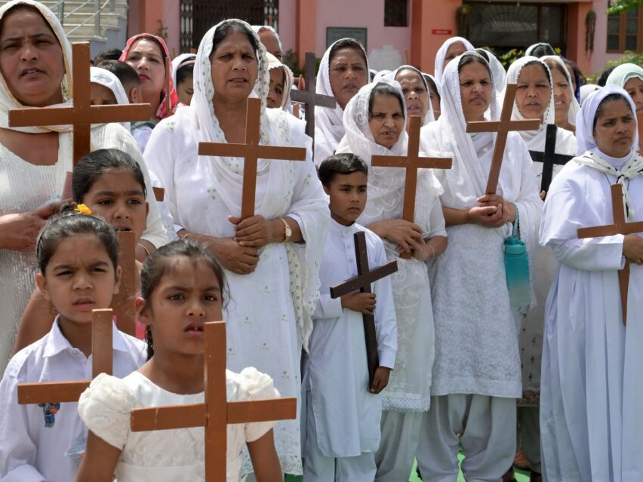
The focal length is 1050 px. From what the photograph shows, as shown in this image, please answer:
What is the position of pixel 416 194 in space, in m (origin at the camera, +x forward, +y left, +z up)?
(5.45, -0.50, 0.24)

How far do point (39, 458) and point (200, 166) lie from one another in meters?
1.96

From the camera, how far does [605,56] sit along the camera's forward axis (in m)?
22.7

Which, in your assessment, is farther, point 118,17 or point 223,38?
point 118,17

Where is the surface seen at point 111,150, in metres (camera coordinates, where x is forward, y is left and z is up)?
(3.43, 0.69, 0.30)

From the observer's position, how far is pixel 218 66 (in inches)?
182

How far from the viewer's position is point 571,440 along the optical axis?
207 inches

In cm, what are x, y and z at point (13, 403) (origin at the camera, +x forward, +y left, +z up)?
(288, 85, -45)

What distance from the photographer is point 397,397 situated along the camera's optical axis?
528 cm

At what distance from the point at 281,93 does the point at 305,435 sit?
85.6 inches

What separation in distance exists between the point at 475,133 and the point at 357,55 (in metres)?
1.03

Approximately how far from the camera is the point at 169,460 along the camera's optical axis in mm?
2687

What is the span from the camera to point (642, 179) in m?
5.39

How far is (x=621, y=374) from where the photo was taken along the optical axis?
205 inches

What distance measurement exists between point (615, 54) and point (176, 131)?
19708 millimetres

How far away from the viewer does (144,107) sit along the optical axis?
3473 millimetres

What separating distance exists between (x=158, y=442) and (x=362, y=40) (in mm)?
19369

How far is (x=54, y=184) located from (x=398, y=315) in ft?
7.72

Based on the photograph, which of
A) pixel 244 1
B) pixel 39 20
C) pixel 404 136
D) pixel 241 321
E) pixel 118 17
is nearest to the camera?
pixel 39 20

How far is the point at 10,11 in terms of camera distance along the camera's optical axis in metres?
3.46

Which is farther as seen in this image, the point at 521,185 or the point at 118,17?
the point at 118,17

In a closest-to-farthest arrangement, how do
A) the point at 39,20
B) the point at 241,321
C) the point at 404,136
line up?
the point at 39,20 < the point at 241,321 < the point at 404,136

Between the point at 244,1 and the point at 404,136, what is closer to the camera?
the point at 404,136
